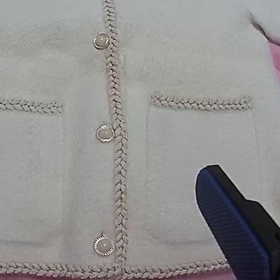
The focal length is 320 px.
### In terms of depth, which comes first from the camera: the point at (116, 15) or the point at (170, 205)? Reply in plain English.
The point at (170, 205) is nearer.

### Report the depth value at the point at (243, 27). A rough figure will do. Reply in plain English.
That's 56 centimeters.

### Is the point at (2, 118) out past 60 centimeters from the camera? (yes/no)
no

### Could you work out the distance between the point at (36, 76) and the point at (243, 27)? A rough figure will do. Reply in plain English.
That's roughly 39 centimeters.

### does the point at (36, 76) sit closer to the lens than the point at (6, 254) does
(yes/no)
no

### From this vantage point, how far off is the point at (25, 123)? A rough figure will do. Reply in plain English.
Maybe 42 centimeters.

